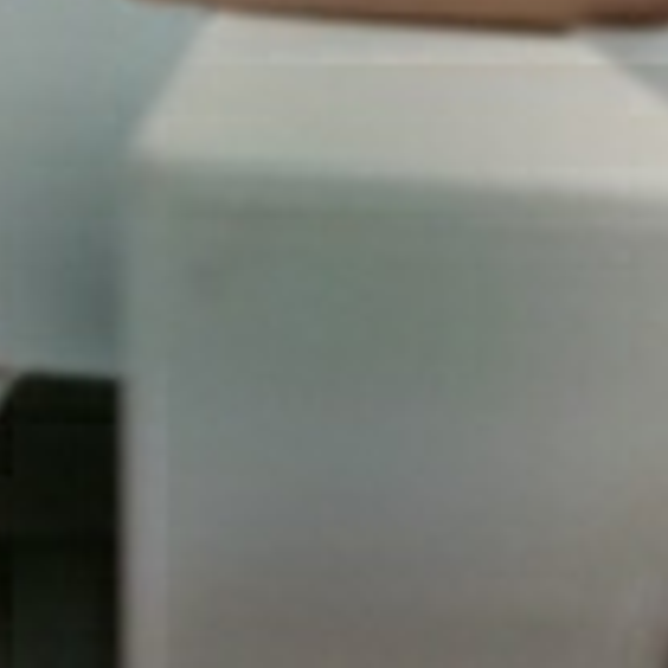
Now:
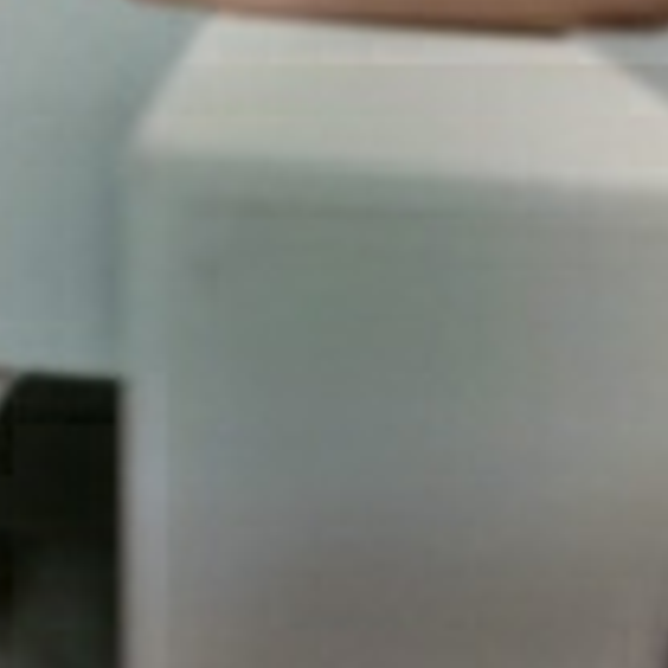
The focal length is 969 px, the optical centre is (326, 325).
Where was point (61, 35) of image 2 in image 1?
out of view
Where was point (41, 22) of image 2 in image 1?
out of view
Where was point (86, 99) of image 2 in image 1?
out of view
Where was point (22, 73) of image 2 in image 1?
out of view
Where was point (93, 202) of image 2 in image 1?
out of view
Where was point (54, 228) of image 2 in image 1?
out of view
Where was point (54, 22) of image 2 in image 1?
out of view
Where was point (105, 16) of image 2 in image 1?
out of view
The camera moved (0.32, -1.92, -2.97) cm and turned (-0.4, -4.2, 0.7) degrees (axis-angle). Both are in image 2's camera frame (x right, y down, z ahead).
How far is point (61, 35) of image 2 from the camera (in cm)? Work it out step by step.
In image 1: out of view, so can't triangulate
Estimated depth ≈ 21.3 cm
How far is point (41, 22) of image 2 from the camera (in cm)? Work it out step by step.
In image 1: out of view, so can't triangulate
Estimated depth ≈ 21.2 cm
